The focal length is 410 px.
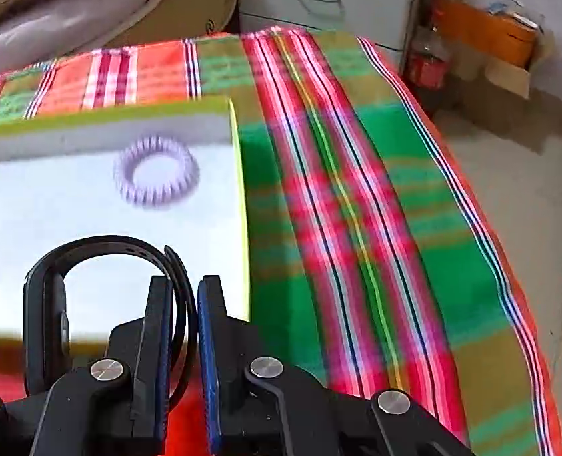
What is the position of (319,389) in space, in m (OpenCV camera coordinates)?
(0.009, 0.033, 0.080)

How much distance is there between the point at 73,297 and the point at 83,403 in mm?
149

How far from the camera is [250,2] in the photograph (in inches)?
32.51

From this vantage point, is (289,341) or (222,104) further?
(222,104)

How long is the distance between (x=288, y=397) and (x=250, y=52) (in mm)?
317

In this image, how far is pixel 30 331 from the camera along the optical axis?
0.11 m

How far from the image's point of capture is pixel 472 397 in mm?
179

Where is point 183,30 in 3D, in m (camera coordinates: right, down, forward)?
(-0.185, -0.402, 0.751)

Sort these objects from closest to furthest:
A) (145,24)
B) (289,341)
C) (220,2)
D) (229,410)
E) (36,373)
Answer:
1. (229,410)
2. (36,373)
3. (289,341)
4. (145,24)
5. (220,2)

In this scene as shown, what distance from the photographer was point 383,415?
0.239ft

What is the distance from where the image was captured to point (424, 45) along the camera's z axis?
2.925 ft

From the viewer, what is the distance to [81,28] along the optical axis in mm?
527

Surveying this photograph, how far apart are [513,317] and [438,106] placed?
3.304 ft

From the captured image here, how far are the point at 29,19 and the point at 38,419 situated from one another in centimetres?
61.0

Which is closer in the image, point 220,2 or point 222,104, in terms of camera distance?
point 222,104

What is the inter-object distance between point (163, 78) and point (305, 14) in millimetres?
615

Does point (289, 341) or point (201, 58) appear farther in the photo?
point (201, 58)

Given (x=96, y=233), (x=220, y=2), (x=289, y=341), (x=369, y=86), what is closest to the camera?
(x=289, y=341)

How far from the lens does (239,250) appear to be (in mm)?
217

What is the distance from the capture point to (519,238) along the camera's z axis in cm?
85.6

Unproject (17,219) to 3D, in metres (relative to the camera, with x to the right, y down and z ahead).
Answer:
(-0.164, -0.003, 0.219)

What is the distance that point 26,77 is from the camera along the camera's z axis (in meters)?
0.31

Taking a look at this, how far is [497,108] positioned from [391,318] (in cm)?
103.5
